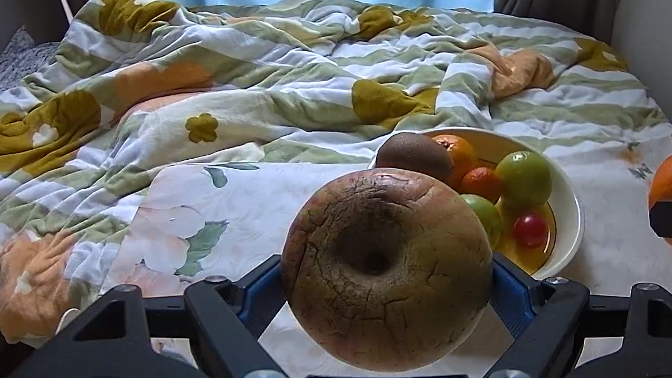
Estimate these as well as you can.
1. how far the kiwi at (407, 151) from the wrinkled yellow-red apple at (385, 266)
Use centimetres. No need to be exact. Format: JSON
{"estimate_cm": 21}
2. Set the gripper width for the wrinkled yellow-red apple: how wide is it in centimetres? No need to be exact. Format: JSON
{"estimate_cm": 6}
